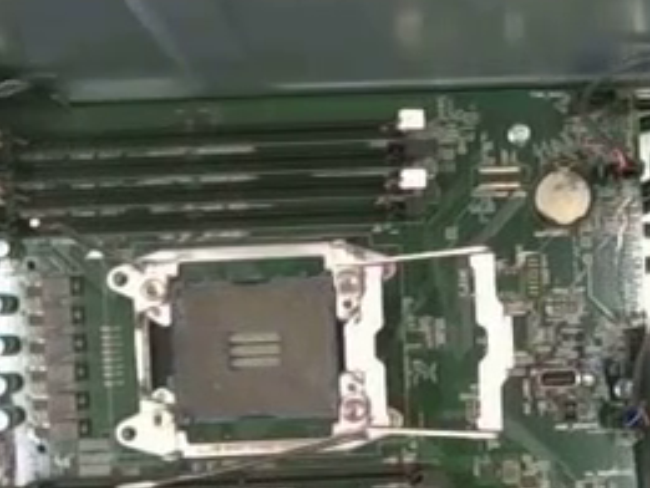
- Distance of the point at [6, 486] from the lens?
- around 0.360 m
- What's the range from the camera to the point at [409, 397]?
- around 0.351 m
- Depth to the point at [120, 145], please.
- around 0.366 m
